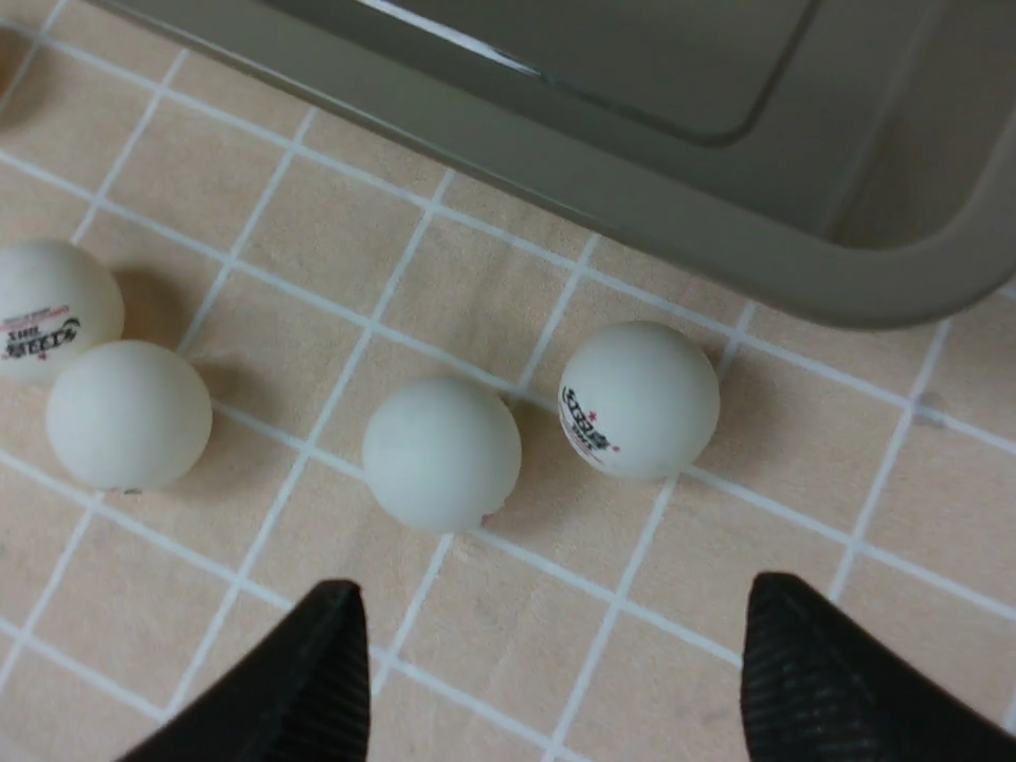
- In this image, is the printed ball at [638, 400] narrower than 3 inches? Format: JSON
- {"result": true}
- What's the depth of the printed ball at [638, 400] in this frame? Use inches. Format: JSON
- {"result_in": 9}
